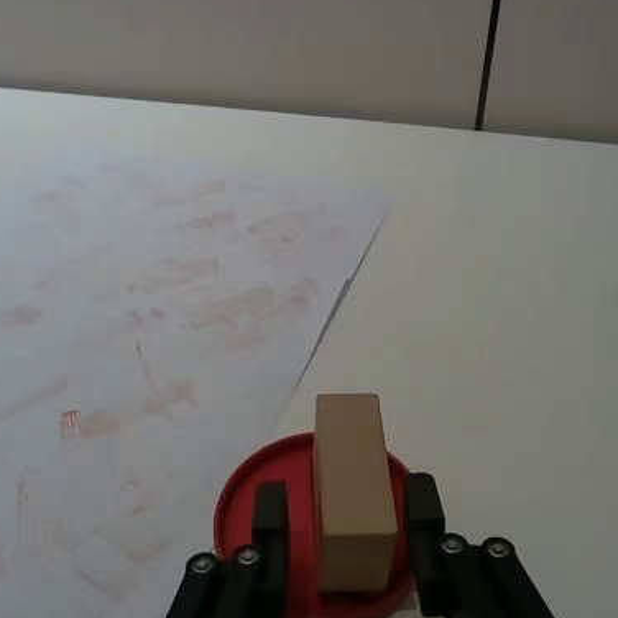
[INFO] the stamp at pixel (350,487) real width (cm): 2
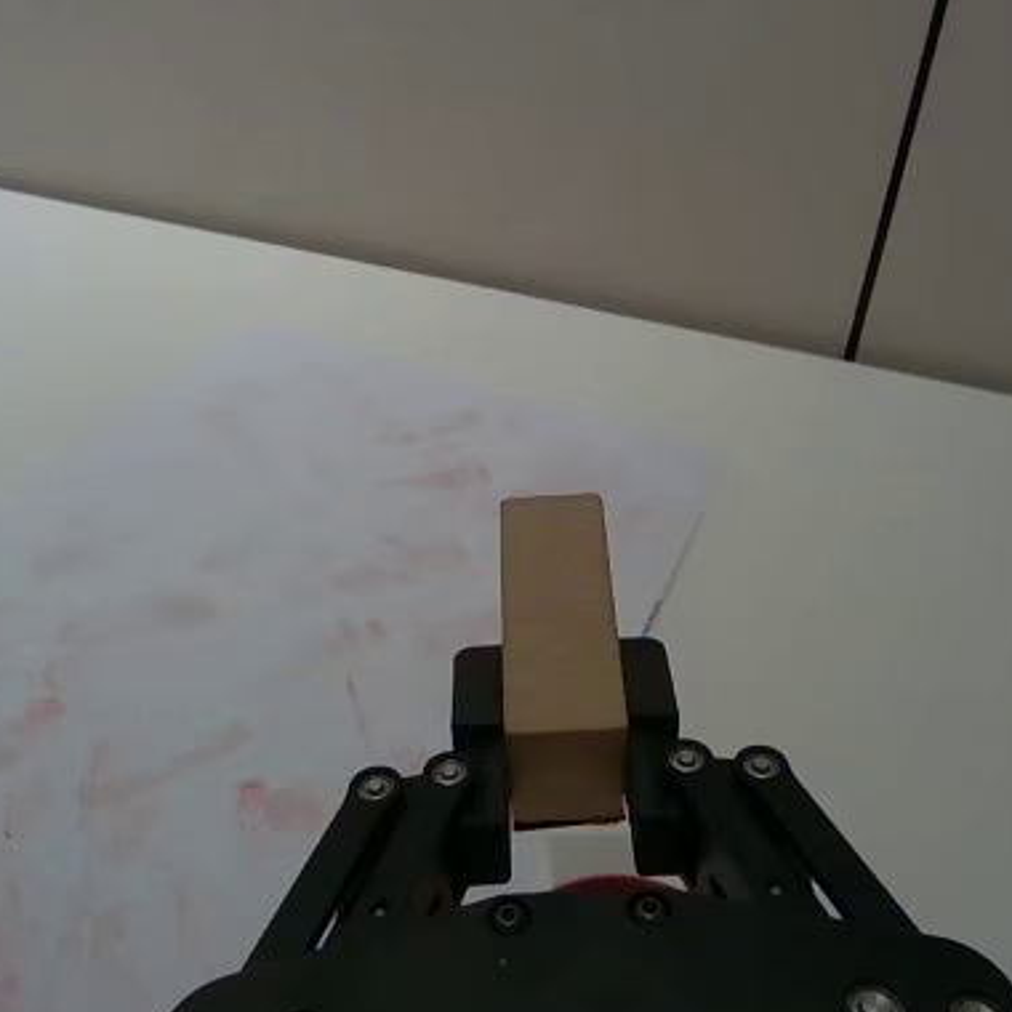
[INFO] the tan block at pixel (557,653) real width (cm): 2
